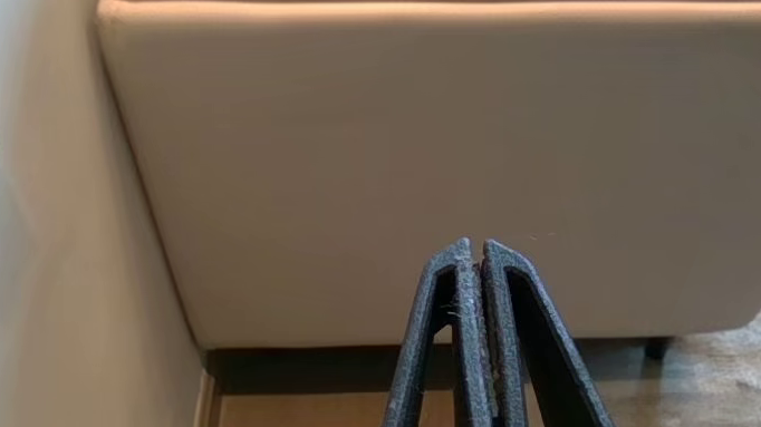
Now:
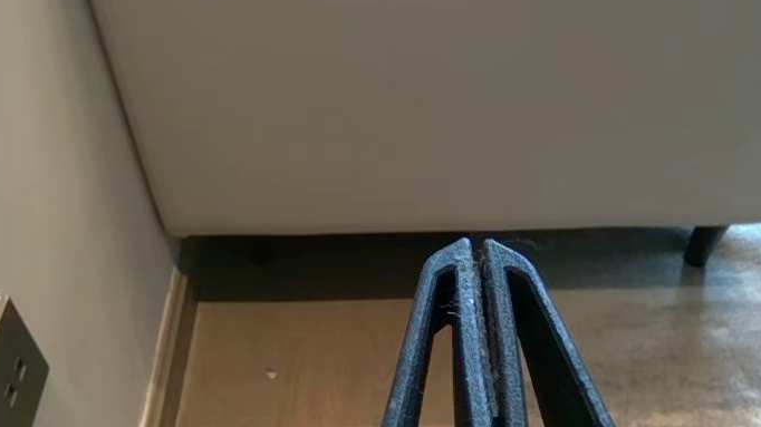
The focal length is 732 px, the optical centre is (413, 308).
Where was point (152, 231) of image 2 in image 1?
[187, 349]
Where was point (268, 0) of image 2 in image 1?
[288, 189]
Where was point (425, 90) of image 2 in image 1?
[416, 246]
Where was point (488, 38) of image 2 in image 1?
[467, 210]
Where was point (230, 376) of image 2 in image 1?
out of view
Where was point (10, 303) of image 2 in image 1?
out of view
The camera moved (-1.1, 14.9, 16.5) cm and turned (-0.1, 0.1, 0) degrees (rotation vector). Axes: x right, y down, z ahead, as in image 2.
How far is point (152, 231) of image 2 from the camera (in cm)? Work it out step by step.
Same point in image 1: (187, 349)
Lens distortion: small
Corrected for the turn = (187, 349) rotated by (0.1, -0.1, 0) degrees = (186, 348)
Parallax in y = 348 − 231 = 117 px
Pixels from centre = 348 − 308 = 40 px
Depth = (focal length × move down − pixels from centre × move ahead) ÷ parallax = (732 × 14.9 − 40 × 16.5) ÷ 117 = (10906.8 − 660) ÷ 117 = 10246.8 ÷ 117 = 87.6 cm
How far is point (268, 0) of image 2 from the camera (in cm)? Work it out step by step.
Same point in image 1: (288, 189)
Lens distortion: small
Corrected for the turn = (288, 189) rotated by (0.1, -0.1, 0) degrees = (287, 188)
Parallax in y = 188 − 0 = 188 px
Pixels from centre = 188 − 308 = -120 px
Depth = (focal length × move down − pixels from centre × move ahead) ÷ parallax = (732 × 14.9 − (-120) × 16.5) ÷ 188 = (10906.8 − (-1980)) ÷ 188 = 12886.8 ÷ 188 = 68.5 cm
